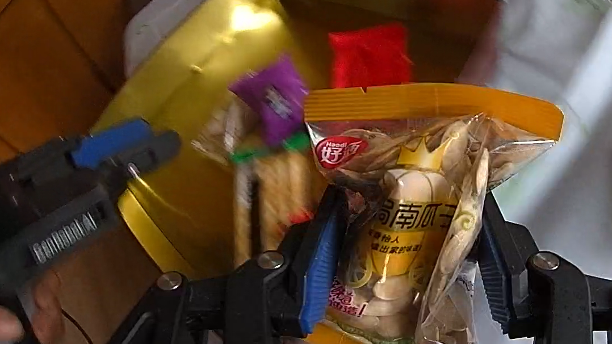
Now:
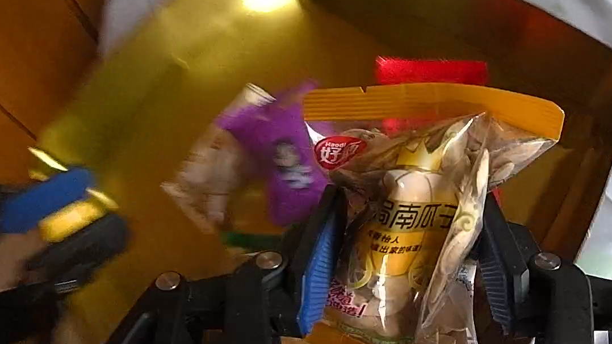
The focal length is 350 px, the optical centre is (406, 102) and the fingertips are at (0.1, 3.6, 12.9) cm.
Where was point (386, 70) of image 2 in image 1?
[340, 43]
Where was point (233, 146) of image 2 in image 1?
[238, 102]
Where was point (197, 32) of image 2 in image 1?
[204, 47]
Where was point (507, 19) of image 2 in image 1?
out of view
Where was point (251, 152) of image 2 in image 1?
[250, 104]
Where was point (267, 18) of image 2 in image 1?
[257, 31]
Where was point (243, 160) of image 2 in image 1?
[246, 112]
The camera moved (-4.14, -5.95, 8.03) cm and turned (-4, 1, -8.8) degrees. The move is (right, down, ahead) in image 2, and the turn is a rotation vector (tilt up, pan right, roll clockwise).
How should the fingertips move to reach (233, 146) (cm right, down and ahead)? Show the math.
In image 1: (238, 102)
Lens distortion: too large to triangulate
Depth by eye ~ 16.7 cm
Right of the camera ~ -9.1 cm
Down from the camera ~ 2.3 cm
From the fingertips = (right, down, depth) - fingertips = (-9.1, 2.3, 16.7) - (0.1, 3.6, 12.9) = (-9.2, -1.3, 3.8) cm
Between the fingers? no
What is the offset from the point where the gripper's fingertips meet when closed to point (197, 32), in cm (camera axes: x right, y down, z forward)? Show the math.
In image 1: (204, 47)
Lens distortion: too large to triangulate
Depth by eye ~ 23.2 cm
Right of the camera ~ -16.1 cm
Down from the camera ~ -5.4 cm
From the fingertips = (right, down, depth) - fingertips = (-16.1, -5.4, 23.2) - (0.1, 3.6, 12.9) = (-16.2, -9.0, 10.3) cm
Between the fingers? no
